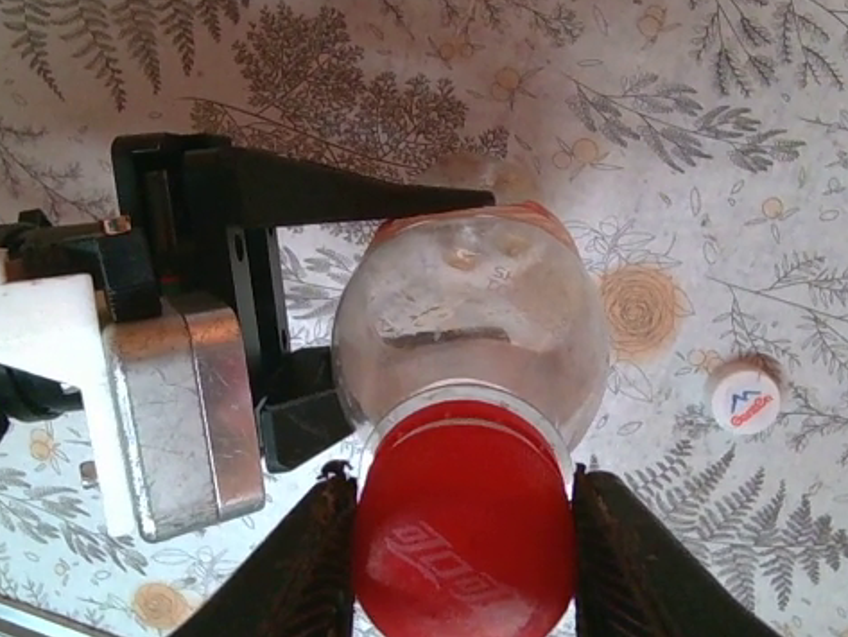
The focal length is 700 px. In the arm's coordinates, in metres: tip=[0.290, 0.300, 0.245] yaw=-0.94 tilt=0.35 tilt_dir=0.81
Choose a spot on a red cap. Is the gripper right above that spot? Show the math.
Red cap: pixel (463, 560)
Where the gripper would land: (463, 511)
Offset right in the picture ≈ 0.001 m
Offset up in the picture ≈ -0.001 m
Picture right, in the arm's axes = (cos(yaw), sin(yaw)) = (cos(-0.94), sin(-0.94)) = (0.590, -0.808)
Picture up, in the arm's axes = (-sin(yaw), cos(yaw)) = (0.808, 0.590)
Move = offset right × picture right + offset up × picture up = 0.001 × (0.590, -0.808) + (-0.001) × (0.808, 0.590) = (0.000, -0.001) m
New position = tip + move = (0.290, 0.300) + (0.000, -0.001) = (0.290, 0.299) m
Distance to move = √(0.000² + (-0.001)²) = 0.001 m
Lined up (within 0.02 m)? 0.001 < 0.02, so yes
